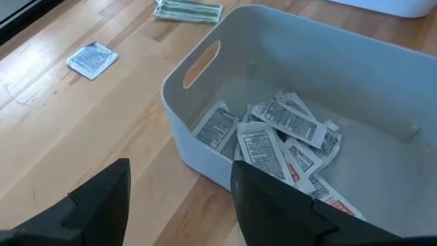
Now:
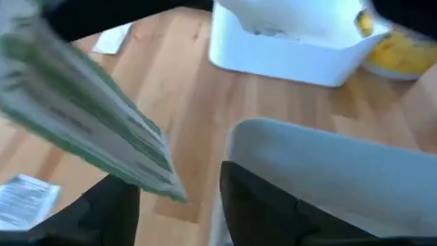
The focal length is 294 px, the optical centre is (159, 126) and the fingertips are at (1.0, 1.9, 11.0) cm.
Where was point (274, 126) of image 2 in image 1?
[277, 15]
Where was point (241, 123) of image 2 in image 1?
[244, 8]
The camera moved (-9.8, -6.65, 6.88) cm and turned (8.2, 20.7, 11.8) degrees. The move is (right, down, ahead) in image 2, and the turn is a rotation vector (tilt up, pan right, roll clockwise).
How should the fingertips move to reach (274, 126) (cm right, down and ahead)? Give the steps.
In image 1: (277, 15)
Lens distortion: small
With the camera's turn undone = (277, 15) rotated by (-8.2, -20.7, -11.8) degrees = (145, 57)
Disparity in x = 145 - 274 = -129 px
Pixels from centre = 145 - 159 = -14 px
Depth = (focal length · move right - pixels from centre · move ahead) / disparity = (294 · (-9.8) - (-14) · 6.88) / (-129) = (-2881.2 - (-96.32)) / (-129) = -2784.88 / (-129) = 21.6 cm
Right of the camera = (x - centre x) · depth / focal length = (274 - 159) · 21.6 / 294 = 8.4 cm
Down from the camera = (y - centre y) · depth / focal length = (126 - 126) · 21.6 / 294 = 0.0 cm
Offset = (right, down, depth) - fingertips = (8.4, 0.0, 21.6) - (1.0, 1.9, 11.0) = (7.4, -1.9, 10.6) cm
Between the fingers? no
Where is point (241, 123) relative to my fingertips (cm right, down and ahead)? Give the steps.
In image 1: (244, 8)
Lens distortion: small
With the camera's turn undone = (244, 8) rotated by (-8.2, -20.7, -11.8) degrees = (115, 54)
Disparity in x = 115 - 241 = -126 px
Pixels from centre = 115 - 159 = -44 px
Depth = (focal length · move right - pixels from centre · move ahead) / disparity = (294 · (-9.8) - (-44) · 6.88) / (-126) = (-2881.2 - (-302.72)) / (-126) = -2578.48 / (-126) = 20.5 cm
Right of the camera = (x - centre x) · depth / focal length = (241 - 159) · 20.5 / 294 = 5.7 cm
Down from the camera = (y - centre y) · depth / focal length = (123 - 126) · 20.5 / 294 = -0.2 cm
Offset = (right, down, depth) - fingertips = (5.7, -0.2, 20.5) - (1.0, 1.9, 11.0) = (4.7, -2.1, 9.5) cm
Between the fingers? no
